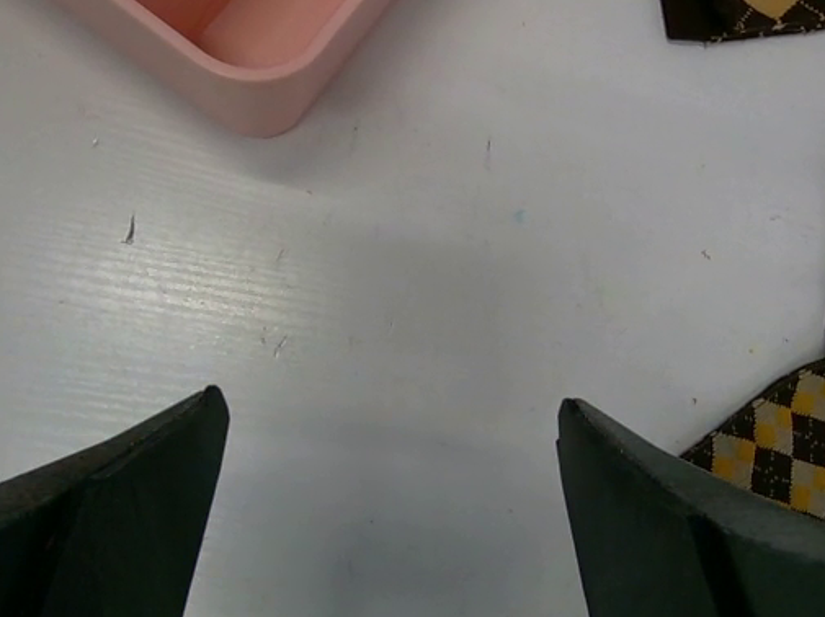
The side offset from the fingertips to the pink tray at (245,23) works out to 7 cm to the left.
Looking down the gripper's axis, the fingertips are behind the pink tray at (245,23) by 20 cm.
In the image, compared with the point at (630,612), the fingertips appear higher.
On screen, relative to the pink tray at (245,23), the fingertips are lower.
